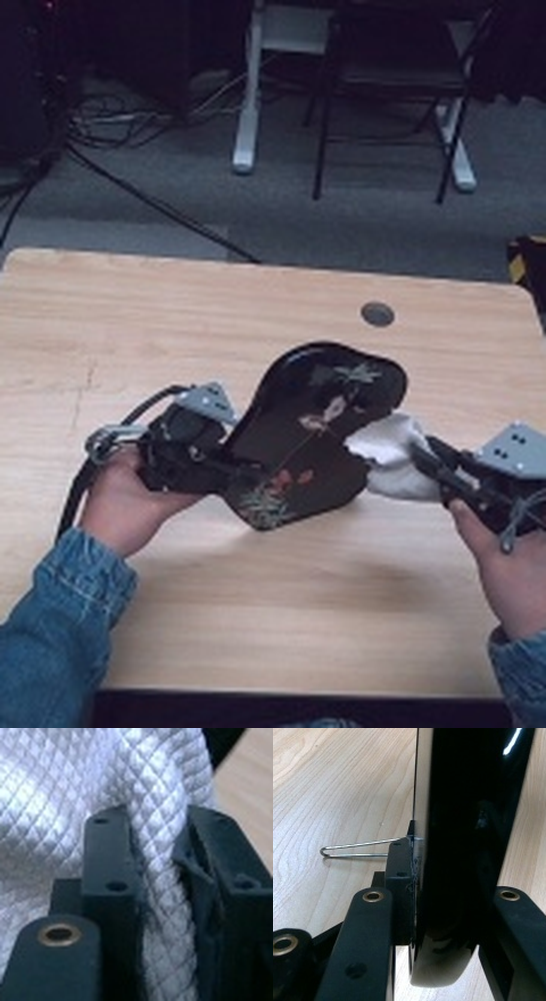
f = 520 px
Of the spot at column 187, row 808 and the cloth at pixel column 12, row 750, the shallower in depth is the spot at column 187, row 808.
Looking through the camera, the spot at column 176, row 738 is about 10.5 cm away.
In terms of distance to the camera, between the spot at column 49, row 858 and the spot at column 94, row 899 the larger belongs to the spot at column 49, row 858.
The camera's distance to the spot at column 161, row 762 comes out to 10.1 cm.
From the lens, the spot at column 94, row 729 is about 11.3 cm away.
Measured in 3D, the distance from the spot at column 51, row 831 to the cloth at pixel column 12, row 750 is 2.7 cm.
